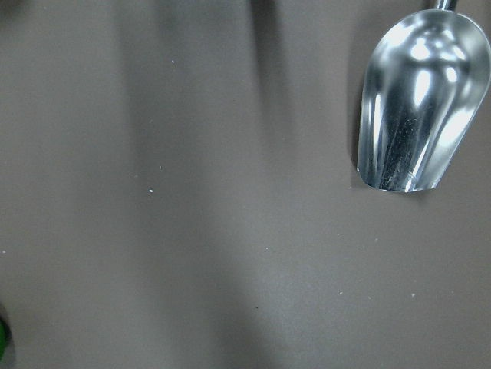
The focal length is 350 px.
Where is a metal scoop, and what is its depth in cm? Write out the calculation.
Location: (428, 74)
Edge pixels: (367, 70), (471, 122)
Size in the image = √((471 - 367)² + (122 - 70)²) = 116 px
Real size ≈ 9.6 cm
Distance from the camera = focal length × real size / size in the image = 350 × 9.6 / 116 = 29.0 cm
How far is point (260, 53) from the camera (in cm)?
31.6
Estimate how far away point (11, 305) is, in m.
0.34
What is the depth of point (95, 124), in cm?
32.4
